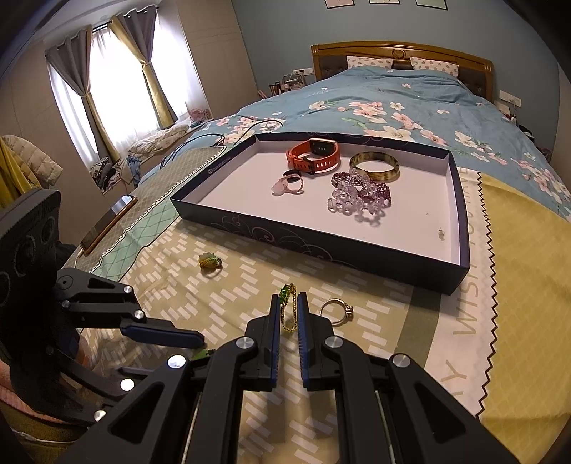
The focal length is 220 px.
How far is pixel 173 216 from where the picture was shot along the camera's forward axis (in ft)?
0.87

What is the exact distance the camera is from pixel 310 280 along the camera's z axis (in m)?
0.16

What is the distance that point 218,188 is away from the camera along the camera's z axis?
0.28m

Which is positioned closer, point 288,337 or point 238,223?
point 288,337

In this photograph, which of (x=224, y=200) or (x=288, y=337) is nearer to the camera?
(x=288, y=337)

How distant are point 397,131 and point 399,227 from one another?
17.38 inches

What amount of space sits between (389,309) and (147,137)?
267.3cm

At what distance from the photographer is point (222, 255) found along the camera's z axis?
0.20 meters

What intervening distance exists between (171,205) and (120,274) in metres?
0.13

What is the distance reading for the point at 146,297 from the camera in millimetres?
178

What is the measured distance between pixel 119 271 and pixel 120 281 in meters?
0.02

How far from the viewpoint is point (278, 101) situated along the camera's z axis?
3.493 ft

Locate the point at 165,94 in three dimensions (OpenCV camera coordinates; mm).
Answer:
(-1388, -1748, 1765)

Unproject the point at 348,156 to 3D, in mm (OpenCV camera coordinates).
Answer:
(84, -123, 271)

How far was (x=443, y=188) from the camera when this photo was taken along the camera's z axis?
0.19m

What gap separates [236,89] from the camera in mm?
2126

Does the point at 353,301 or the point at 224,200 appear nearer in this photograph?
the point at 353,301
